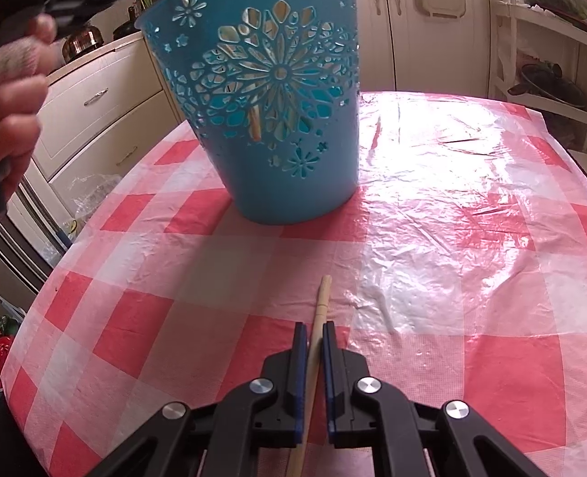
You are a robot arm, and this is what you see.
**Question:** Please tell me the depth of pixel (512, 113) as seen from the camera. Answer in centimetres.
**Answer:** Maybe 24.3 cm.

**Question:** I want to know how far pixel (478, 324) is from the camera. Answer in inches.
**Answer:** Pixel (478, 324) sits about 4.2 in away.

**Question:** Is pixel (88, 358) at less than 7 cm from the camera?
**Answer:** No.

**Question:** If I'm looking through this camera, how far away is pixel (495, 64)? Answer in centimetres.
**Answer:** Looks like 65.2 cm.

